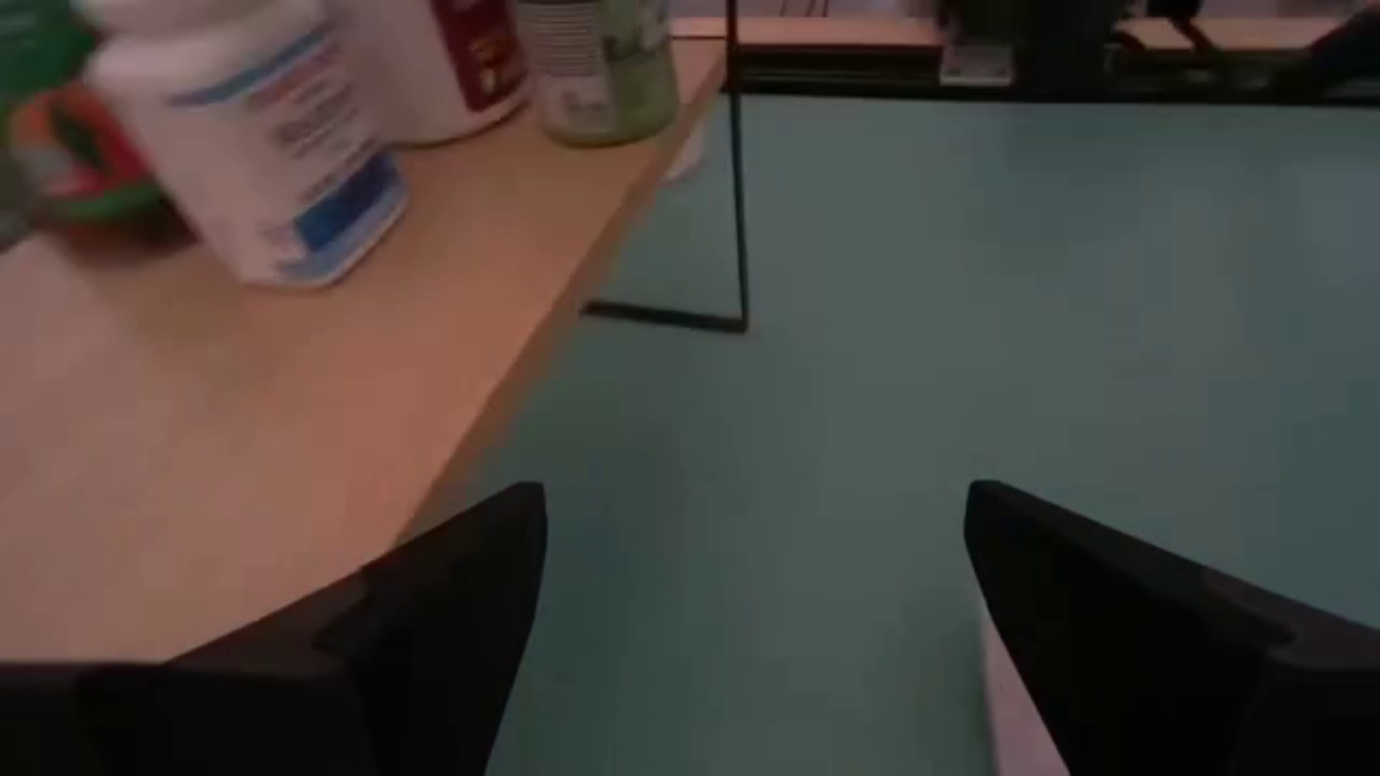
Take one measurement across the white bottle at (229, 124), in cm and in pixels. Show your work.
Real size ~ 5.6 cm
Edge pixels: (158, 175), (341, 46)
Size in the image = sqrt((341 - 158)**2 + (175 - 46)**2) = 224 px
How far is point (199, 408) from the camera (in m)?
0.161
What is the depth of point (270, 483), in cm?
14.3
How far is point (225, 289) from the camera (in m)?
0.194
